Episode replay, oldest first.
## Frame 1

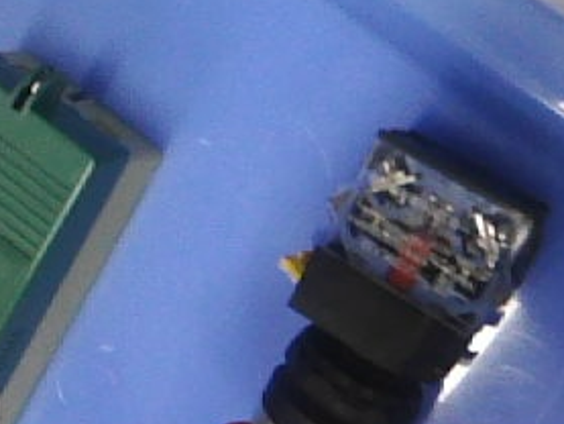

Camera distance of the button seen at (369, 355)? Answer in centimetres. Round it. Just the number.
18

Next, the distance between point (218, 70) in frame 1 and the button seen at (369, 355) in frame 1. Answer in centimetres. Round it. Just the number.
7

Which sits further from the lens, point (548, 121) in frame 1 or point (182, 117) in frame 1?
point (182, 117) in frame 1

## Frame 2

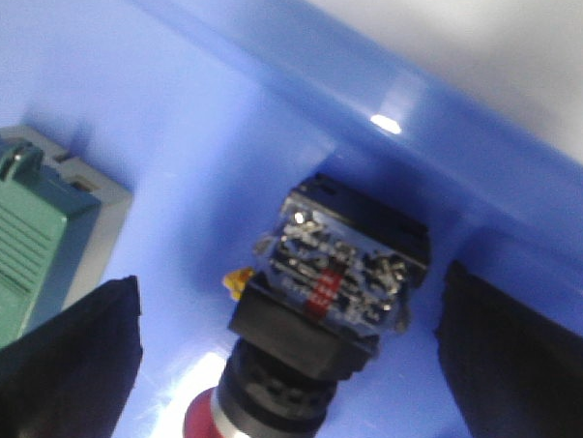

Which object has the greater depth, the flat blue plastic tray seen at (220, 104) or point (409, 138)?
flat blue plastic tray seen at (220, 104)

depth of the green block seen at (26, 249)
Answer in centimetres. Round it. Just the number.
13

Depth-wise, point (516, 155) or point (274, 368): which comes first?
point (516, 155)

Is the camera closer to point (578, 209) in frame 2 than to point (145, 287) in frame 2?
yes

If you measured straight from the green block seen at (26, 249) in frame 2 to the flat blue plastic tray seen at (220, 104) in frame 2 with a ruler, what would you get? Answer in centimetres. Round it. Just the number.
7

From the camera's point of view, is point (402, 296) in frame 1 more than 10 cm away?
yes

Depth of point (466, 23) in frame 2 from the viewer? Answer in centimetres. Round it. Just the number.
11

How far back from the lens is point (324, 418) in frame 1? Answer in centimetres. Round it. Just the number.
19

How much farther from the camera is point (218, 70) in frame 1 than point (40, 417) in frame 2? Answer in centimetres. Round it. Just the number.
15

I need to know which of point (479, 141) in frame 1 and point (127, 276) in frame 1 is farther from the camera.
point (127, 276) in frame 1

